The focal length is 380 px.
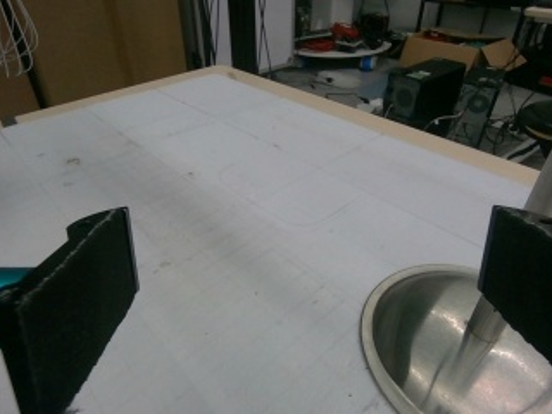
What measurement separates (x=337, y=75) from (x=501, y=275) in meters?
3.000

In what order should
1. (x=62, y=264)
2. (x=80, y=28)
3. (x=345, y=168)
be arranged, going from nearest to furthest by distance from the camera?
(x=62, y=264), (x=345, y=168), (x=80, y=28)

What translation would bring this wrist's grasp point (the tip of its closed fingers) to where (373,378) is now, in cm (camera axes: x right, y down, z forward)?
(5.4, 9.9, 11.9)

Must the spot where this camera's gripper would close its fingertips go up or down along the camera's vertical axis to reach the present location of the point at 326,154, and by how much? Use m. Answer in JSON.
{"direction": "up", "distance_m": 0.071}

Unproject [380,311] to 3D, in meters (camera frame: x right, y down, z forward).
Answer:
(0.074, 0.074, 0.268)

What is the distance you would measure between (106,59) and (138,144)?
1580 mm

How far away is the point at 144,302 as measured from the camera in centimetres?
27.9

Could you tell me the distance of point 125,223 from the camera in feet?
0.266

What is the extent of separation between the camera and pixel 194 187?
16.02 inches

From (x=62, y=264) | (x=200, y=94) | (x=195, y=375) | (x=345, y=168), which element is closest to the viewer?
(x=62, y=264)

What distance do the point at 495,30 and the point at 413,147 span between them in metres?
3.124

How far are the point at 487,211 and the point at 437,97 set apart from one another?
5.067 ft

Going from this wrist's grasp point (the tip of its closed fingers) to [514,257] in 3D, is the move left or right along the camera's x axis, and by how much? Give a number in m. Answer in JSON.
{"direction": "right", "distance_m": 0.044}

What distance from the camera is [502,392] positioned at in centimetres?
22.2

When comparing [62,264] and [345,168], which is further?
[345,168]

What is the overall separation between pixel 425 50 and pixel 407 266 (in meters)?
2.594

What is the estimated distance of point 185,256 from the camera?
1.047 ft

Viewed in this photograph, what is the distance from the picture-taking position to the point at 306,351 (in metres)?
0.247

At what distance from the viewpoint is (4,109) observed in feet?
5.293

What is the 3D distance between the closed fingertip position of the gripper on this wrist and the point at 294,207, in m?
0.262

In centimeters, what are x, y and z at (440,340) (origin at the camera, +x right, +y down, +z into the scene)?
(10.9, 8.8, 24.9)

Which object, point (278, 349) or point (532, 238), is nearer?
point (532, 238)

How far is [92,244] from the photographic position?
0.069 metres

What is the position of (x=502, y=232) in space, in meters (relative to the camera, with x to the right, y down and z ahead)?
(0.050, 0.005, 0.083)

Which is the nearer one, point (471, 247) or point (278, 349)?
point (278, 349)

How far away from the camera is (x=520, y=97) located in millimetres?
2295

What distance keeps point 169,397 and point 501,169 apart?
1.423ft
